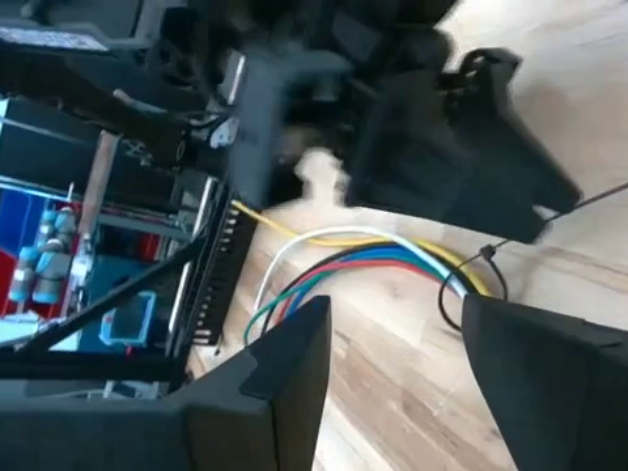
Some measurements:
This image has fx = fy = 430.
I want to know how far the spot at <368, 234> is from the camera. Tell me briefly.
It's 14.2 inches away.
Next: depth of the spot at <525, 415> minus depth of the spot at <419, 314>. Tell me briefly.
Approximately -8.7 inches.
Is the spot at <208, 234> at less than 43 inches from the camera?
yes
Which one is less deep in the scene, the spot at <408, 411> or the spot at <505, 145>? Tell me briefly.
The nearer one is the spot at <505, 145>.
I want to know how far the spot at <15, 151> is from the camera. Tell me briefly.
Around 112.3 inches.
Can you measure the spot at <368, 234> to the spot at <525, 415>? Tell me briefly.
About 11.6 inches.
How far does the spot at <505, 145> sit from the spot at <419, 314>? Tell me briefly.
Best guess: 5.4 inches.
